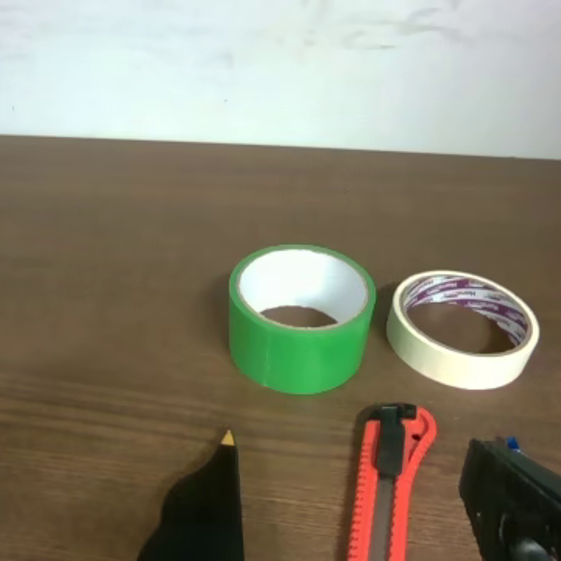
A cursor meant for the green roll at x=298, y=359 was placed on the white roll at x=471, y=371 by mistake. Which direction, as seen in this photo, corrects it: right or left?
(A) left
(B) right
A
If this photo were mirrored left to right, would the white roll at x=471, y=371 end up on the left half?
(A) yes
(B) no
A
